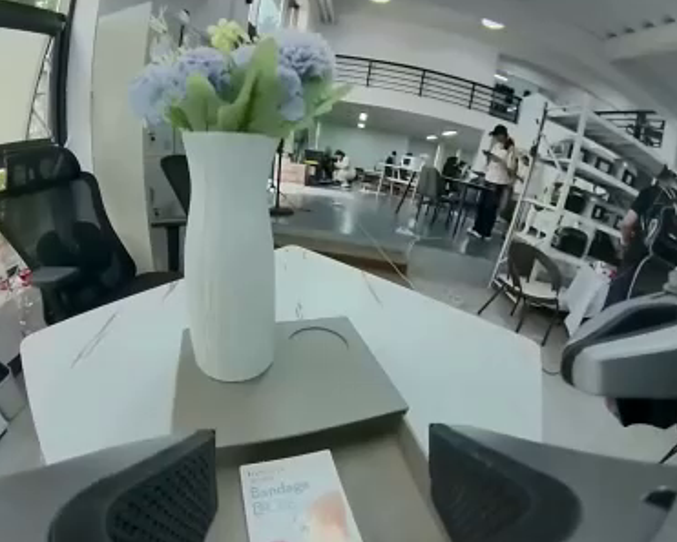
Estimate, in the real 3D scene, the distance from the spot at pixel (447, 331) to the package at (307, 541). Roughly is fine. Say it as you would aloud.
Four hundred forty-four millimetres.
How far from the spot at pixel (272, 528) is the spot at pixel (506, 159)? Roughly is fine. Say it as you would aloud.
Four thousand three hundred fifty-six millimetres.
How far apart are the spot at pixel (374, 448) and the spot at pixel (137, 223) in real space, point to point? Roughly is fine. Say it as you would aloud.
One thousand eight hundred sixteen millimetres.
